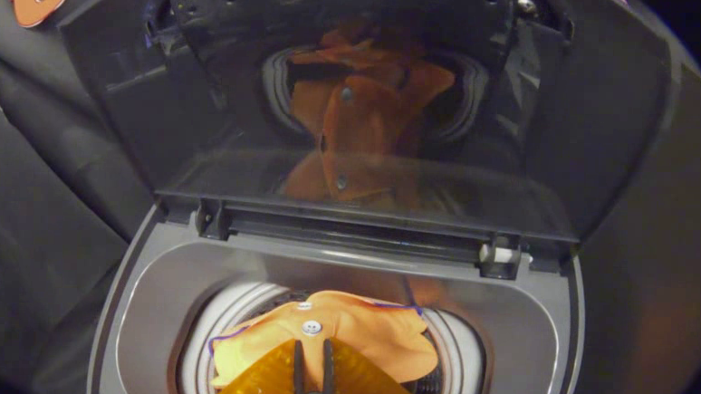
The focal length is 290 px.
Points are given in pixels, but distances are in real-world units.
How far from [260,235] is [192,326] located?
0.120 metres

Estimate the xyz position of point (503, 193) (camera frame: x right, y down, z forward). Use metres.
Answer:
(0.101, -0.005, 0.173)

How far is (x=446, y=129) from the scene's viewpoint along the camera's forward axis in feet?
0.499

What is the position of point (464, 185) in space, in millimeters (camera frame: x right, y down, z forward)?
(72, -10, 176)

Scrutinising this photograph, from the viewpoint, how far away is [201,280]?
0.705ft

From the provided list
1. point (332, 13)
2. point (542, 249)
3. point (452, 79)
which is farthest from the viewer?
point (542, 249)

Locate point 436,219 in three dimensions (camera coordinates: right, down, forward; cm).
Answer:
(5.7, 1.6, 18.7)

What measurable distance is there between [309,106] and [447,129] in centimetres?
7.7

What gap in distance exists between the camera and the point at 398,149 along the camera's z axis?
0.167 metres

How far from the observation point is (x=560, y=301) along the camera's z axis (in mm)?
153

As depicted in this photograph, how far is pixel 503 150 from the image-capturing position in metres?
0.155

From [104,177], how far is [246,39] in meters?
0.828

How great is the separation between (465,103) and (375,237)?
0.112 meters

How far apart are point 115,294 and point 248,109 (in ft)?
0.657

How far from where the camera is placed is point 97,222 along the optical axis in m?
0.659

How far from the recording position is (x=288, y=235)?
19.6cm

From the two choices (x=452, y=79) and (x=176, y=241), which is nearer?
(x=452, y=79)

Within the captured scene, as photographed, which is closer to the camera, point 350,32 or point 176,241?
point 350,32

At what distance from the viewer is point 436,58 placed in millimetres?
123

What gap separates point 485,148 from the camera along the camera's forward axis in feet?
0.511

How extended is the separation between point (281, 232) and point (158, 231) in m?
0.111

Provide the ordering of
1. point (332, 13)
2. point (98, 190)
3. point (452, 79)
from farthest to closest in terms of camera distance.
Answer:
point (98, 190) → point (452, 79) → point (332, 13)

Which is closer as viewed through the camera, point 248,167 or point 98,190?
point 248,167
